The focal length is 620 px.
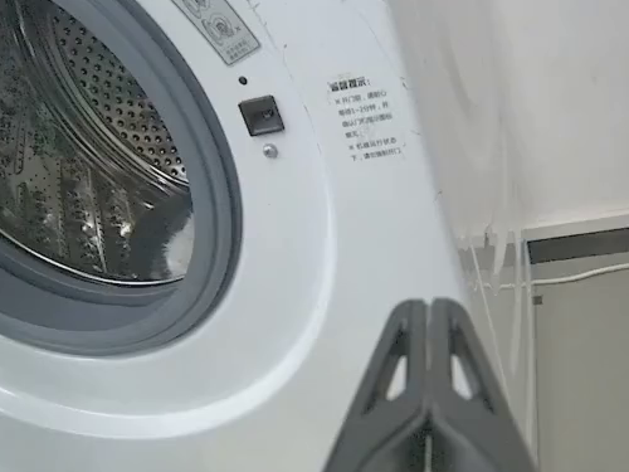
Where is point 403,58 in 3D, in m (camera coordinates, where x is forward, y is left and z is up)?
(0.323, -0.046, 0.092)

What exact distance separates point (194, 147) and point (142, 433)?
0.287m

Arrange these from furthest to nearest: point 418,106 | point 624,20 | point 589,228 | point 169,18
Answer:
point 589,228 → point 624,20 → point 169,18 → point 418,106

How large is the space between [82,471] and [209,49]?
17.54 inches

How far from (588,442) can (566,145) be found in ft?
1.362

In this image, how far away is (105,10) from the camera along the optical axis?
0.376 metres

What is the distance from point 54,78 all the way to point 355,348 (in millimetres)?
431

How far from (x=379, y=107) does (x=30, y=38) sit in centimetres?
43.7

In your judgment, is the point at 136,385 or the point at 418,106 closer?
the point at 418,106

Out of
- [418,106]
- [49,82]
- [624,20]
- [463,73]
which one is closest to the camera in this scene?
[418,106]

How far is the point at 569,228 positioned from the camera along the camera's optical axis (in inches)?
35.10

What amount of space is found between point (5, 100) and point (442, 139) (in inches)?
18.07

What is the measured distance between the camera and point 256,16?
1.151 feet

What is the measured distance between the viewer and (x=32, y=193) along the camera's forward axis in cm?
65.8

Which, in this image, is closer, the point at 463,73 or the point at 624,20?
the point at 463,73

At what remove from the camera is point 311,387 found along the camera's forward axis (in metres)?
0.464

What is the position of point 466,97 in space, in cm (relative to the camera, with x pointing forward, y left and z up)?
(48.9, -12.1, 11.2)

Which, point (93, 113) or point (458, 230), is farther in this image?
point (93, 113)

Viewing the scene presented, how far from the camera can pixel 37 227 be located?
65.3cm

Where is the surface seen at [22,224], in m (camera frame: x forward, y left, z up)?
(0.645, 0.279, 0.010)

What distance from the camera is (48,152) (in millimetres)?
670

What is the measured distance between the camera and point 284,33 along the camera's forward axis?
332 mm

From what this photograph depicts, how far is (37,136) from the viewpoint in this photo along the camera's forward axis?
0.661 m
